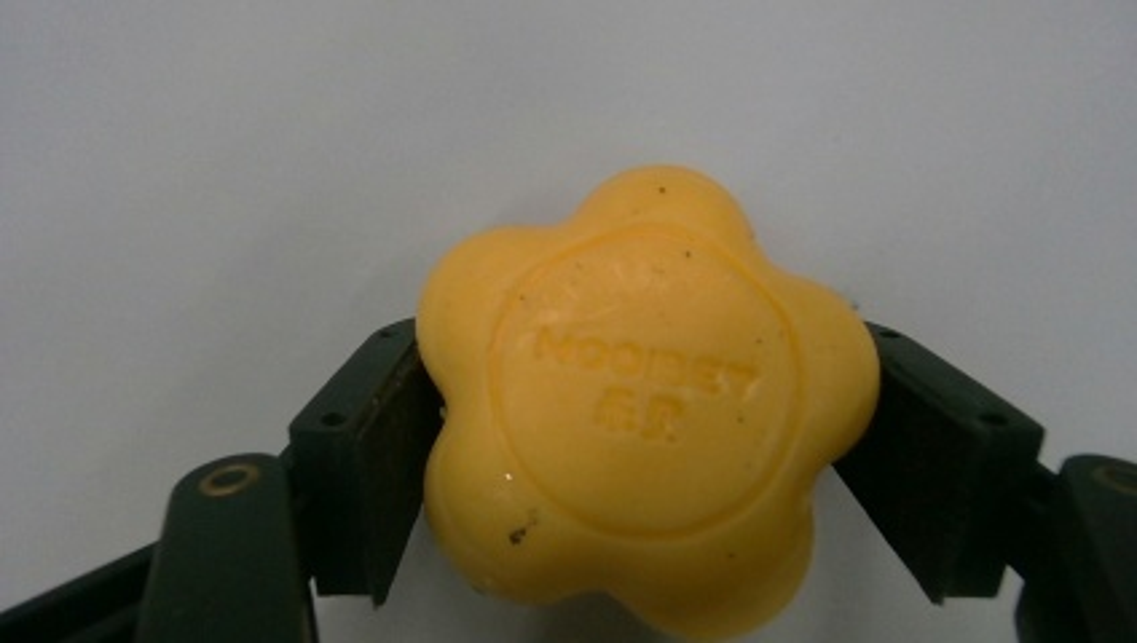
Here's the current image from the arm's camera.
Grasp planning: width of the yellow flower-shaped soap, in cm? 5.2 cm.
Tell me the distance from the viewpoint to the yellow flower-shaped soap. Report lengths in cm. 6.2 cm.
